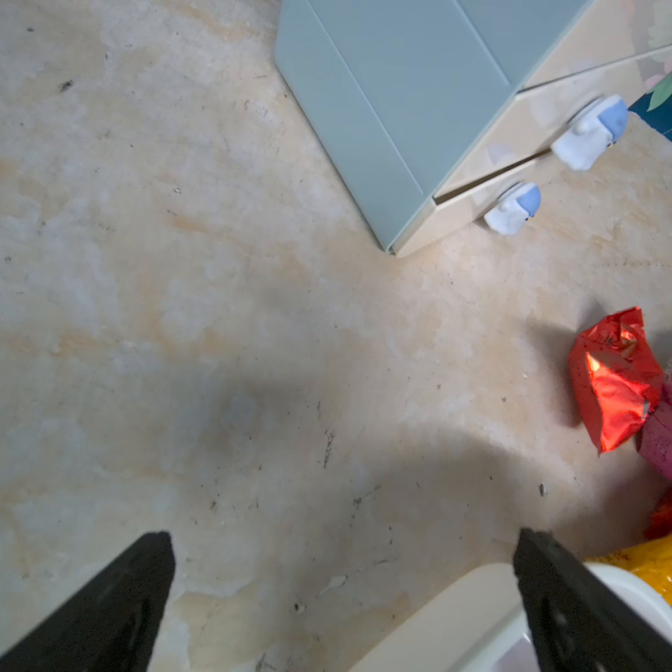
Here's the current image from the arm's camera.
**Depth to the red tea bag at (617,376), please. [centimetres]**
20.5 cm.

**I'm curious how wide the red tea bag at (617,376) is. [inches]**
Probably around 2.0 in.

